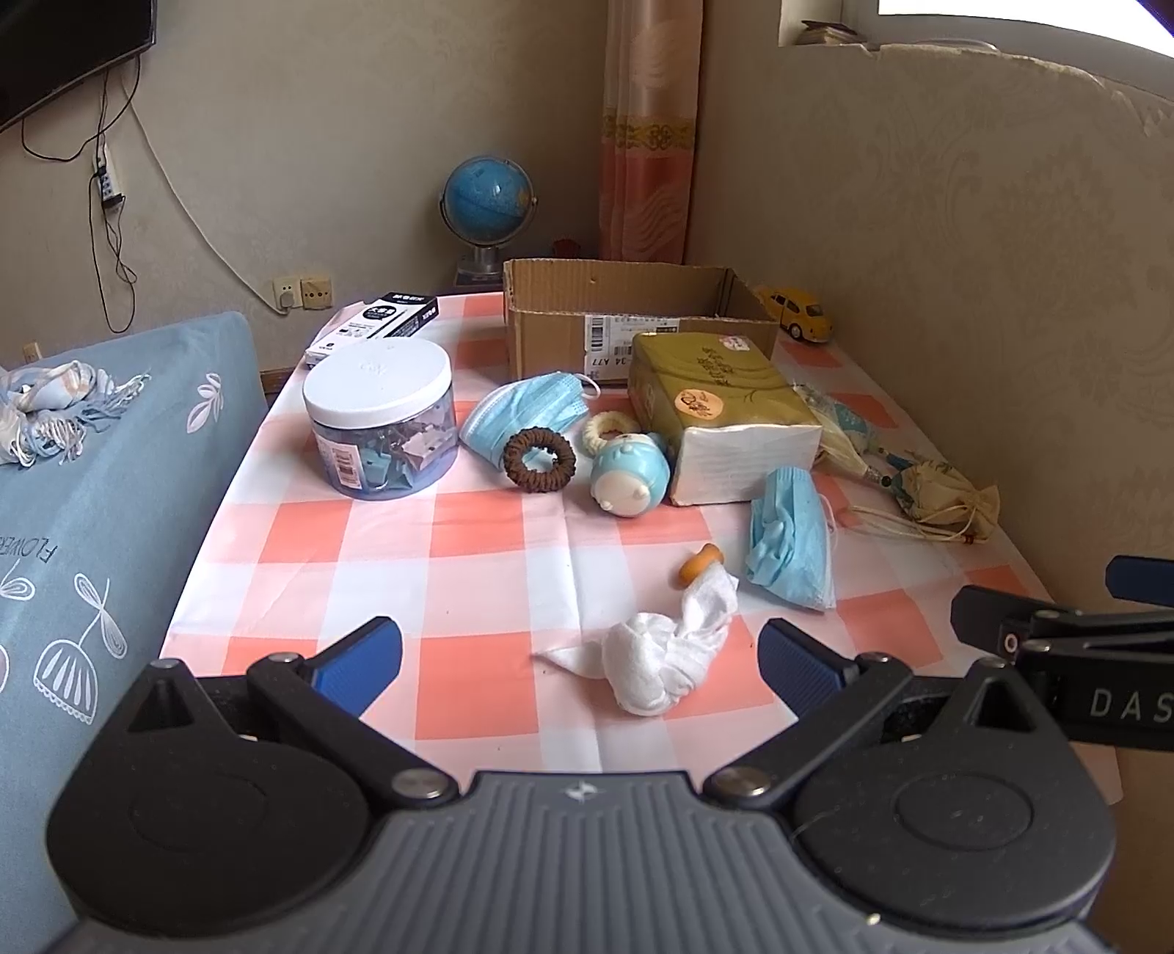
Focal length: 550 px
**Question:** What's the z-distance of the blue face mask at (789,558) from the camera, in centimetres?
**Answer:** about 26.8 cm

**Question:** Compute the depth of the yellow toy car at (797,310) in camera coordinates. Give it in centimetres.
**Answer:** about 55.2 cm

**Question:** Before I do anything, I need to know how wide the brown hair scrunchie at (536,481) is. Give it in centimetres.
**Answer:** about 4.7 cm

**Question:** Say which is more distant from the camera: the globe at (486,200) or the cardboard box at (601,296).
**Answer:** the globe

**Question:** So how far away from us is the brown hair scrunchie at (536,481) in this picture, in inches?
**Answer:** about 13.3 in

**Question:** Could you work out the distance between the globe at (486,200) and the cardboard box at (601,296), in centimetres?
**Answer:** about 72.0 cm

